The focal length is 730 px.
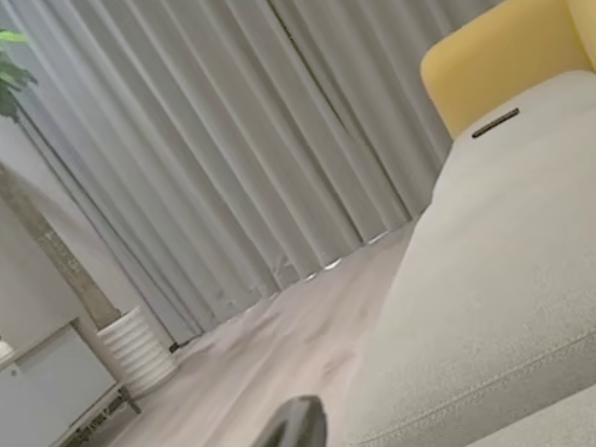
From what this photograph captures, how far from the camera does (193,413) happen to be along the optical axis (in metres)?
2.750

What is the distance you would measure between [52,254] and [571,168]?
3024 millimetres

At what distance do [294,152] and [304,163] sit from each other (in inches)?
2.87

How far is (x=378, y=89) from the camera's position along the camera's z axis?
3852 mm

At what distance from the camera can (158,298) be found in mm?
4442

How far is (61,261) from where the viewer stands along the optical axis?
367.5 centimetres

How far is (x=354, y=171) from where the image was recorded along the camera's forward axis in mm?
3971

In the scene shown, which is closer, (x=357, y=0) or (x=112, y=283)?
(x=357, y=0)

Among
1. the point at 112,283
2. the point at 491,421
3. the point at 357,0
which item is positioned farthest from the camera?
the point at 112,283

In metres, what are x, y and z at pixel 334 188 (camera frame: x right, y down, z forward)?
(0.199, -0.184, 4.021)

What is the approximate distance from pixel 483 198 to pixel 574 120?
0.446 metres

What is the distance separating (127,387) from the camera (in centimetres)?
352.0

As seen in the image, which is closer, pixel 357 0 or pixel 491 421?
pixel 491 421

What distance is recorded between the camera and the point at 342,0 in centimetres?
380.0

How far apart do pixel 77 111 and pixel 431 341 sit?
3830 mm

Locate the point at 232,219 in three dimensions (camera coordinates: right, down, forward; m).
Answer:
(-0.341, -0.011, 4.207)

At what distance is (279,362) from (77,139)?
2171mm

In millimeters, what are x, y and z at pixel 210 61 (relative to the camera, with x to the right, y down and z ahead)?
(-410, -793, 4040)

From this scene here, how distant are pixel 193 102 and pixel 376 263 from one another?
4.575ft

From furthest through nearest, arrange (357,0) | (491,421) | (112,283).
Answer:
1. (112,283)
2. (357,0)
3. (491,421)

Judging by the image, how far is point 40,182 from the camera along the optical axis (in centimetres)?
424.5

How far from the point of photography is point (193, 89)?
4.095 metres
